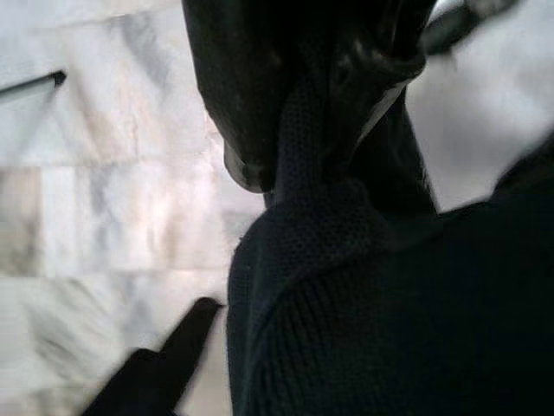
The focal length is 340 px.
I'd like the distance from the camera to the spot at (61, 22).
Maybe 81.0 cm.

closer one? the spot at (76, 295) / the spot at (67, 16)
The spot at (67, 16) is closest.

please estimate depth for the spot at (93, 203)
About 86.8 cm.

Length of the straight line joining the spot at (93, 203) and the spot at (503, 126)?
Roughly 90.8 cm in a straight line.

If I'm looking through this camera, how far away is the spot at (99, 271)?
90.1 cm from the camera.

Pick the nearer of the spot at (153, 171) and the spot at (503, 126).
That's the spot at (503, 126).

